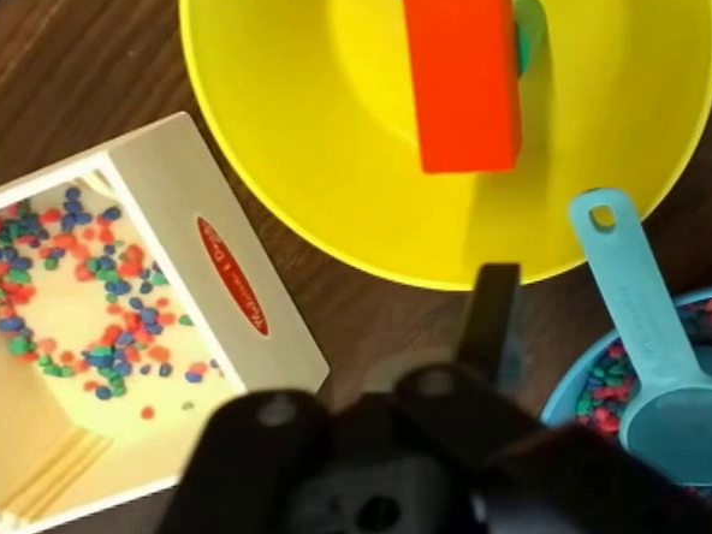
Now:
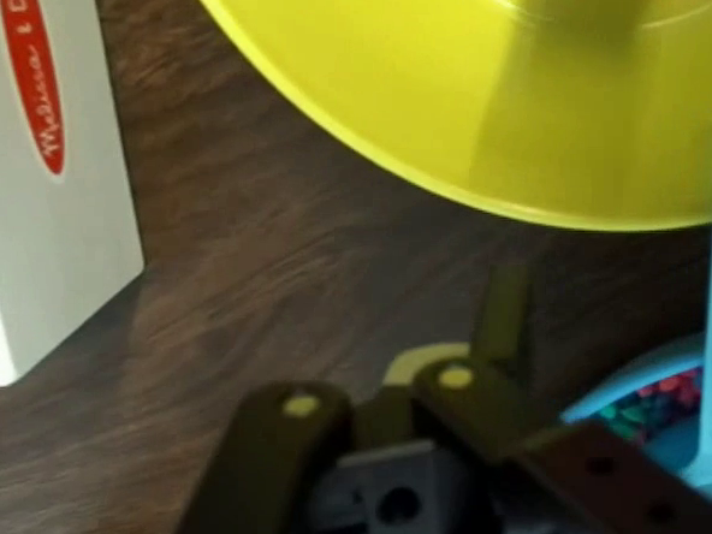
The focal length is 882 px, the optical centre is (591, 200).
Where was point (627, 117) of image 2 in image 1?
[547, 205]
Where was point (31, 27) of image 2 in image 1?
[230, 264]
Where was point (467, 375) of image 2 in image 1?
[449, 383]
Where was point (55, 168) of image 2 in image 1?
[265, 332]
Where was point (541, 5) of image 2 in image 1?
hidden
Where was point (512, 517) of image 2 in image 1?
on the gripper
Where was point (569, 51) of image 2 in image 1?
[511, 173]
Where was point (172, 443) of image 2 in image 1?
hidden
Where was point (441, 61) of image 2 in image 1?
[436, 211]
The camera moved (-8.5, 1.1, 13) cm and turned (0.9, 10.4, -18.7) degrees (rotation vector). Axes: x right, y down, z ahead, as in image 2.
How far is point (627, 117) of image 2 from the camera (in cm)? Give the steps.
Same point in image 1: (547, 205)
Lens distortion: small
Without the rotation = (547, 205) rotated by (-0.9, -10.4, 18.7) degrees = (385, 178)
Disparity in x = 385 − 627 = -242 px
Pixels from centre = 385 − 591 = -206 px
Depth = (focal length × move right − pixels from centre × move ahead) ÷ disparity = (882 × (-8.5) − (-206) × 13) ÷ (-242) = (-7497 − (-2678)) ÷ (-242) = -4819 ÷ (-242) = 19.9 cm
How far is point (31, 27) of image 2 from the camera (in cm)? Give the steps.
Same point in image 1: (230, 264)
Lens distortion: small
Without the rotation = (230, 264) rotated by (-0.9, -10.4, 18.7) degrees = (24, 126)
Disparity in y = 126 − 27 = 99 px
Pixels from centre = 126 − 200 = -74 px
Depth = (focal length × move down − pixels from centre × move ahead) ÷ disparity = (882 × 1.1 − (-74) × 13) ÷ 99 = (970.2 − (-962)) ÷ 99 = 1932.2 ÷ 99 = 19.5 cm
